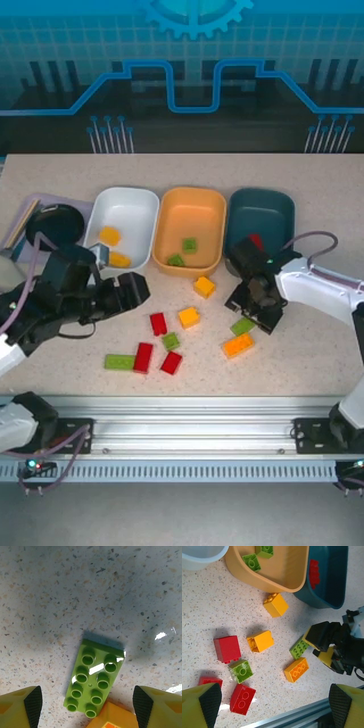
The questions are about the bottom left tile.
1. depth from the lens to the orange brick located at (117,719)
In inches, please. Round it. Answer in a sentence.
The depth of the orange brick located at (117,719) is 4 inches.
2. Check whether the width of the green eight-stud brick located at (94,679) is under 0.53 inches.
no
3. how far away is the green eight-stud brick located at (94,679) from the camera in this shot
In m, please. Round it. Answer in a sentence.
The green eight-stud brick located at (94,679) appears at a camera distance of 0.11 meters.
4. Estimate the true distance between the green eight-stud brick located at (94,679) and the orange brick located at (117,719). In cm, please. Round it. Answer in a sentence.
The actual distance between the green eight-stud brick located at (94,679) and the orange brick located at (117,719) is close to 4 centimeters.
